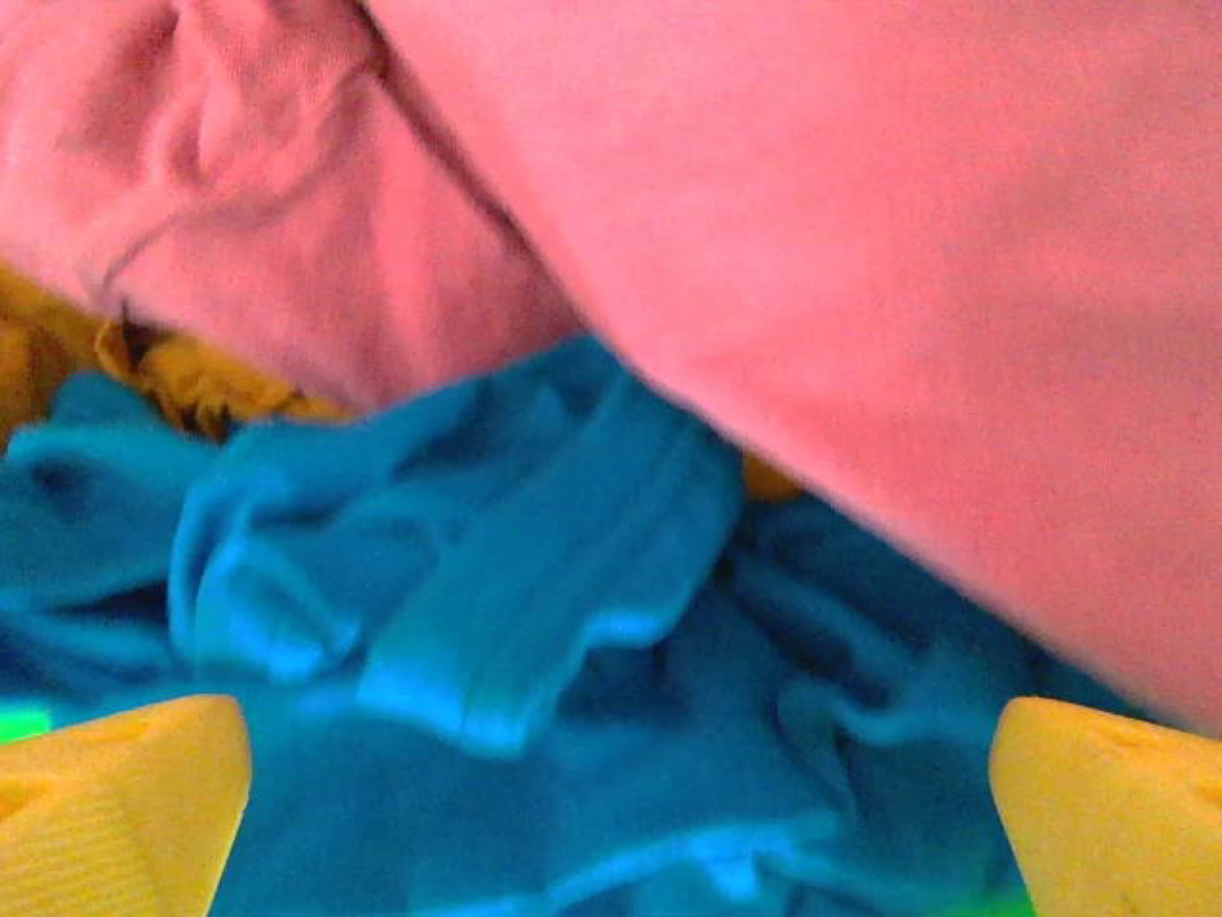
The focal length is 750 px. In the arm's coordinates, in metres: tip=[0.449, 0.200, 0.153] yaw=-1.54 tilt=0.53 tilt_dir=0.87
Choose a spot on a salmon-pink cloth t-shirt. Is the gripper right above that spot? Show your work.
Salmon-pink cloth t-shirt: at (905, 237)
Where the gripper would land: (745, 597)
Offset right in the image ~ 0.030 m
Offset up in the image ~ 0.061 m
Image right, in the arm's axes = (cos(yaw), sin(yaw)) = (cos(-1.54), sin(-1.54)) = (0.031, -1.000)
Image up, in the arm's axes = (-sin(yaw), cos(yaw)) = (1.000, 0.031)
Move = offset right * image right + offset up * image up = 0.030 * (0.031, -1.000) + 0.061 * (1.000, 0.031) = (0.062, -0.028) m
Goal = tip + move = (0.449, 0.200) + (0.062, -0.028) = (0.511, 0.172) m
Distance to move = sqrt(0.062**2 + (-0.028)**2) = 0.068 m
Lined up (within 0.02 m)? 0.068 >= 0.02, so no
